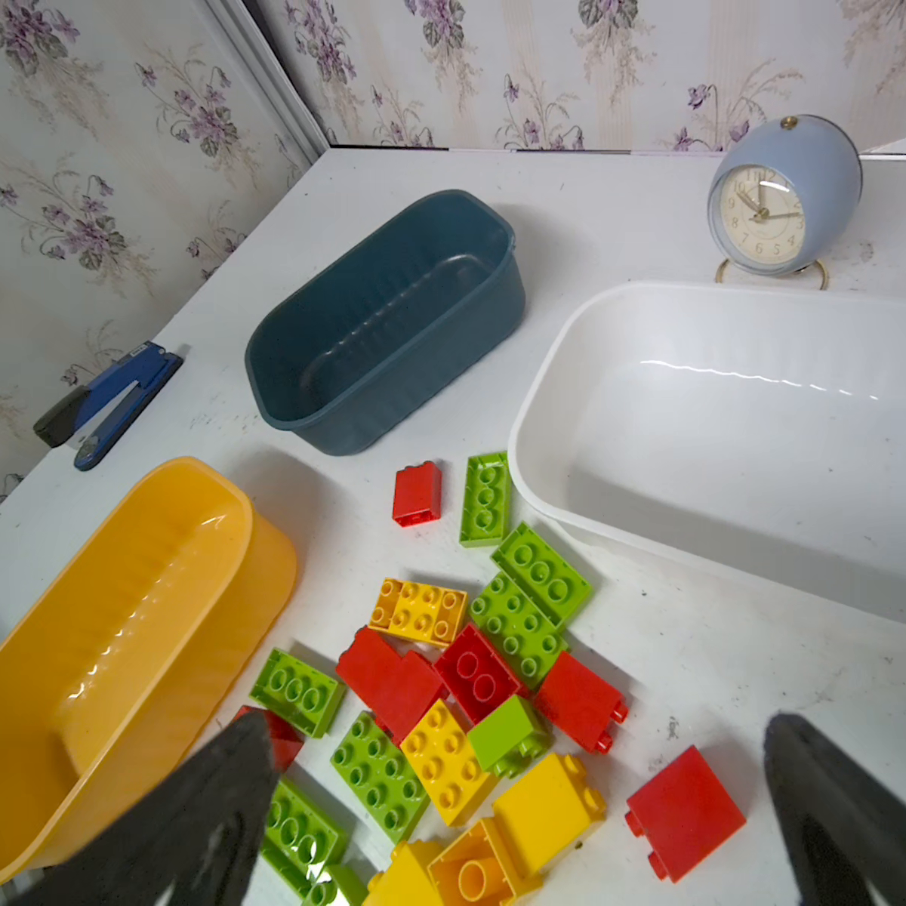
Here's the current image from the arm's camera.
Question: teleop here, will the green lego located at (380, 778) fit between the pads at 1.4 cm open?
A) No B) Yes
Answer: A

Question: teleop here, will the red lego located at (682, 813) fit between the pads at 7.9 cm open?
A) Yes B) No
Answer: A

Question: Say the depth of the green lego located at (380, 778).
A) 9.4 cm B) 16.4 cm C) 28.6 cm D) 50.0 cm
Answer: C

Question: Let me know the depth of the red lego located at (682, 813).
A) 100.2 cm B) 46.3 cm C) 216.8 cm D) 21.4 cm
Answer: D

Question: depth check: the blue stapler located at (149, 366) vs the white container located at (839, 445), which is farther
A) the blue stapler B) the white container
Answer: A

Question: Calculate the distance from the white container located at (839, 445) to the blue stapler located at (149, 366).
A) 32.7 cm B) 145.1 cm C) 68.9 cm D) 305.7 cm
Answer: C

